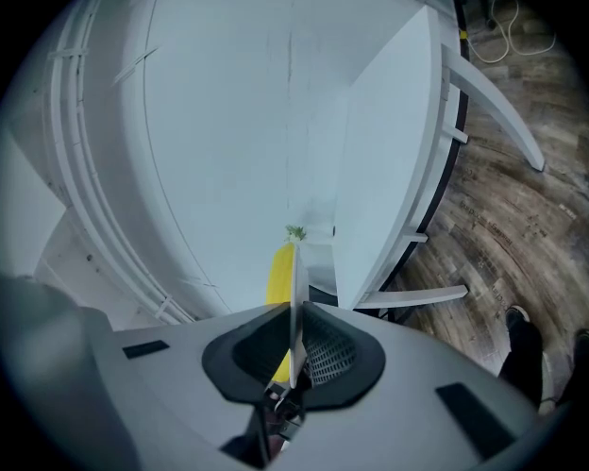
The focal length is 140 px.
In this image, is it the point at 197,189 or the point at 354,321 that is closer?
the point at 354,321

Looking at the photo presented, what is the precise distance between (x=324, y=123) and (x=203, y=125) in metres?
0.729

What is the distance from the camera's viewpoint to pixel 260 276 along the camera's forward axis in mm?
1513

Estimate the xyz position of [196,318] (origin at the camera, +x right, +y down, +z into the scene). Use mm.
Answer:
(-2338, 1989, 2766)

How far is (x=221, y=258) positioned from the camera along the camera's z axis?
1.419 meters

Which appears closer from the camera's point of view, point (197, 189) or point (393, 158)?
point (393, 158)

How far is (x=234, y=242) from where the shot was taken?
123.3 cm

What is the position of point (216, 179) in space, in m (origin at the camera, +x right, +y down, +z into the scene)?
(-0.545, -0.387, 0.890)

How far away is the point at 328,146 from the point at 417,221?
86.9cm

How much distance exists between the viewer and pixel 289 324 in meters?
0.099

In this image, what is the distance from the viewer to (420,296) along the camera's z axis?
499mm

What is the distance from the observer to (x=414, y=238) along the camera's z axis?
88.6 cm

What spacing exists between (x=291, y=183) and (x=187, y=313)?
8.635ft

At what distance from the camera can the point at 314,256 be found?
3.965 ft

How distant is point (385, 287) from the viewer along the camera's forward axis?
1403 mm

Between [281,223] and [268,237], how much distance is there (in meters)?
0.188

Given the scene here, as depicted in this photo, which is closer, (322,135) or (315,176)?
(322,135)
